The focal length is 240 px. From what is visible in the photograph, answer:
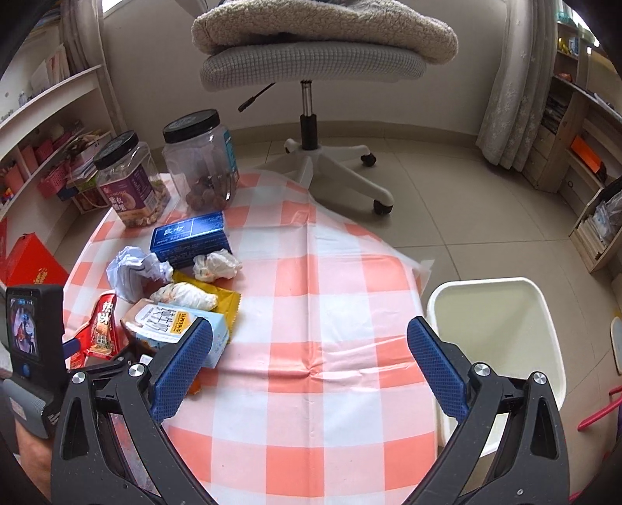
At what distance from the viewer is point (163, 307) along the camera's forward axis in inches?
8.97

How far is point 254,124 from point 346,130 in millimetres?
469

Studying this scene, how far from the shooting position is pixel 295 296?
0.896 feet

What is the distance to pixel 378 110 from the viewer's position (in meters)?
1.02

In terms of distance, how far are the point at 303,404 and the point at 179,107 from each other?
132.3 centimetres

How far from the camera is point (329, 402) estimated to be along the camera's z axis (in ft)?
0.65

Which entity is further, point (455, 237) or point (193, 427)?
point (455, 237)

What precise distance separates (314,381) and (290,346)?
4.5cm

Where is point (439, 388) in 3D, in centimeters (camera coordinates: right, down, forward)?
(5.0, 5.2, 7.3)

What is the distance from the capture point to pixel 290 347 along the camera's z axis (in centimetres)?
23.4

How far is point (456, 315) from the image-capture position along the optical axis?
0.978ft

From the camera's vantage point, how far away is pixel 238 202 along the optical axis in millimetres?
391

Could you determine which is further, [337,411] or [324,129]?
[324,129]

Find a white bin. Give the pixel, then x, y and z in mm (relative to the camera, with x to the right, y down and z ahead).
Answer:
(497, 322), at (321, 119, 308)

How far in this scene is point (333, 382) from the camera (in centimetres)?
20.9

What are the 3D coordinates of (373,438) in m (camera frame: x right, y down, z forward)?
(0.058, 0.173, 0.170)

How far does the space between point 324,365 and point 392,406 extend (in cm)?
8.1

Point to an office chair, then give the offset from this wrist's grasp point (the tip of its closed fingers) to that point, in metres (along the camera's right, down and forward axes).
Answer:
(311,65), offset (-0.001, -0.345, 0.175)

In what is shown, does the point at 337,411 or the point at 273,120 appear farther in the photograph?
the point at 273,120
